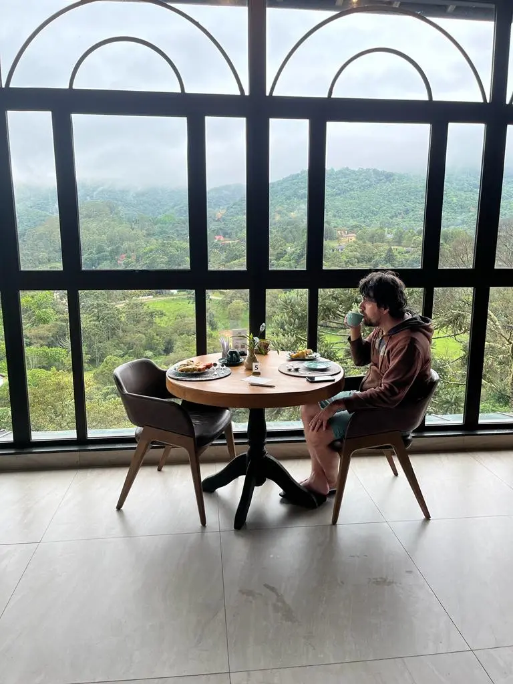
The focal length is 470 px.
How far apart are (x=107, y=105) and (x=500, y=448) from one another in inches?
139

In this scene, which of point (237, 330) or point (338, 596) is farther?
point (237, 330)

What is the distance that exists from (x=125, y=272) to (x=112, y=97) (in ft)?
3.44

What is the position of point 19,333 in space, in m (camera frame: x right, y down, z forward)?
(-1.53, -0.05, 3.03)

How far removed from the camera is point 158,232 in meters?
3.03

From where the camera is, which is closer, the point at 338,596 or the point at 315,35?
the point at 338,596

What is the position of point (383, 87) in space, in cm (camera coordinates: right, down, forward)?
(82, -164, 301)

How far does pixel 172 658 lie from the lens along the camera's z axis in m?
1.64

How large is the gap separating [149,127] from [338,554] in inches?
105

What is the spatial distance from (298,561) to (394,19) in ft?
10.5

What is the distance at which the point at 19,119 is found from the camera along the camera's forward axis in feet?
9.33

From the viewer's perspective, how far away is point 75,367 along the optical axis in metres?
3.09

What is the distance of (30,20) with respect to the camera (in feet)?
9.04

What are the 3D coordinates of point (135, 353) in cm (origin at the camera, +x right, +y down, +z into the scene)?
(-80, 7, 310)

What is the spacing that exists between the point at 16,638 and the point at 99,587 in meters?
0.35

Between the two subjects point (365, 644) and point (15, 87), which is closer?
point (365, 644)

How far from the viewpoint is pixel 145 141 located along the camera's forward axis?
9.64 ft

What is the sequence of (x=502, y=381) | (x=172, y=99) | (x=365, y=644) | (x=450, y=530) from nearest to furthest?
(x=365, y=644) → (x=450, y=530) → (x=172, y=99) → (x=502, y=381)

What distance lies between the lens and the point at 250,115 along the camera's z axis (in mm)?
2945

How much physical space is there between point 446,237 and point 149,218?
6.59 ft

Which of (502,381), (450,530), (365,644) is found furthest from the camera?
(502,381)

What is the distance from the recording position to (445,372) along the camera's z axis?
338cm

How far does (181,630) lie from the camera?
1.76 m
